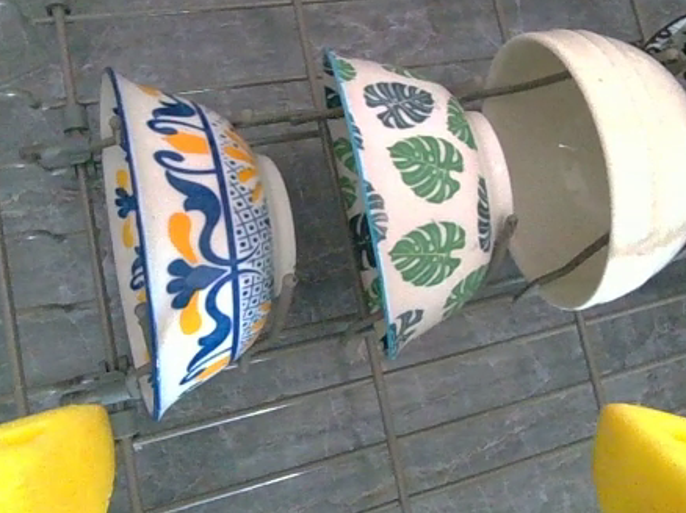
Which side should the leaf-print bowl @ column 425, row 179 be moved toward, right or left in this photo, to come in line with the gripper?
left

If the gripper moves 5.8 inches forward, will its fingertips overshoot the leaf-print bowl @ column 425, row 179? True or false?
True

